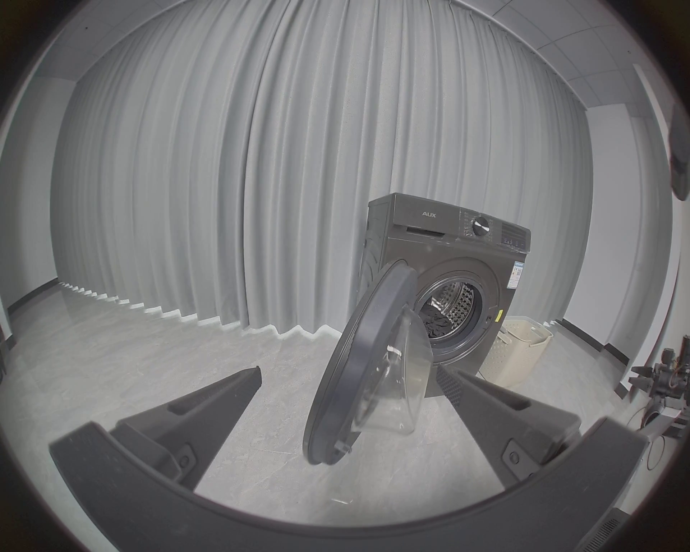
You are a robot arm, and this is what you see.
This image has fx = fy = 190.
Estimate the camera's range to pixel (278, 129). About 78.4cm from the camera.
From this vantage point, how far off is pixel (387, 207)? 50.5cm or so.
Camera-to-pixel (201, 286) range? Roughly 101.7cm from the viewpoint.
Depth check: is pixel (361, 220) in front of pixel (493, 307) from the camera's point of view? No.
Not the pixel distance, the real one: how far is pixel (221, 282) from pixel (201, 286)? Best guess: 18.3cm.
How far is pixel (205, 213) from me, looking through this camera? It's roughly 89.1cm from the lens.
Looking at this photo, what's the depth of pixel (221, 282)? 100.5cm or so.
